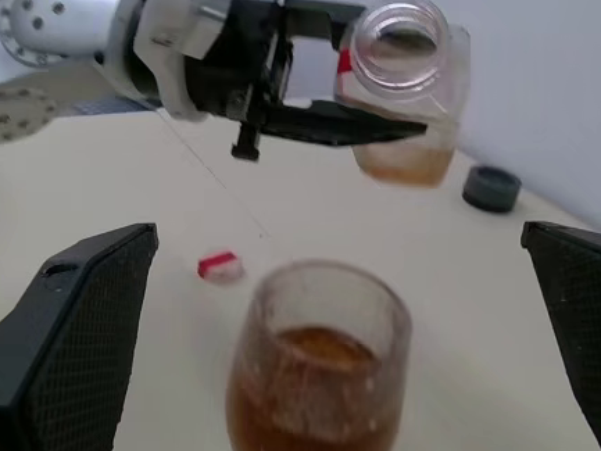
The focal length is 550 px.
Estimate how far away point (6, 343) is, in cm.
6.3
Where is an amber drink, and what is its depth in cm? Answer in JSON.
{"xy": [310, 412], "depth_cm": 19.4}
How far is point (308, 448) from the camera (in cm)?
19.7
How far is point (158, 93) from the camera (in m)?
0.27
